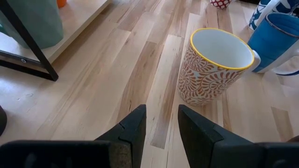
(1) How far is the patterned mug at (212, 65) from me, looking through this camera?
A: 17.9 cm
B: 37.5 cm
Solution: A
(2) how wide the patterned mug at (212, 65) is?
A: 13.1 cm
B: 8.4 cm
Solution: B
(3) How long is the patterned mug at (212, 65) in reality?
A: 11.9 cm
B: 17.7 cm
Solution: A
